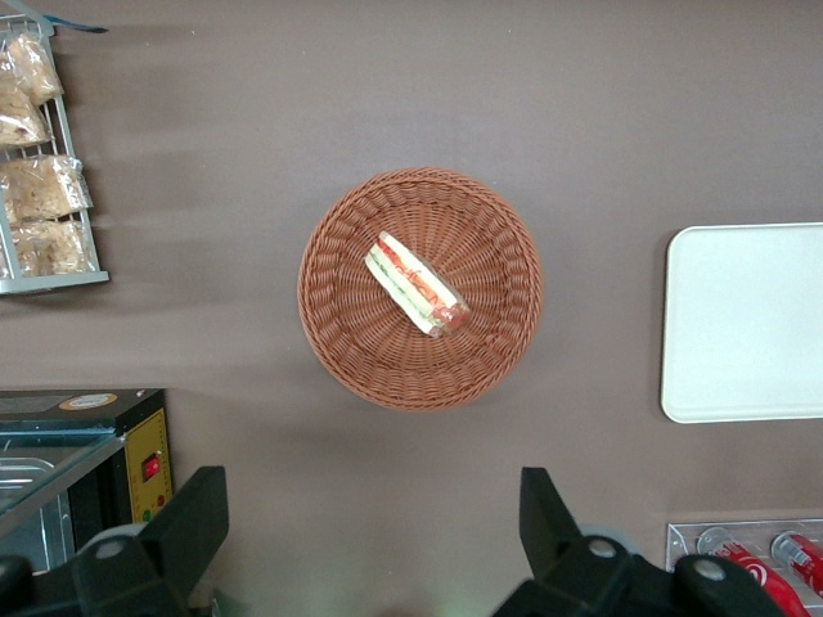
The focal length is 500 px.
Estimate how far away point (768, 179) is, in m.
0.610
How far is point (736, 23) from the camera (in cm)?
58.2
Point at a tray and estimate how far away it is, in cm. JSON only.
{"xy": [743, 288], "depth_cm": 62.7}
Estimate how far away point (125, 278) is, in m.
0.615
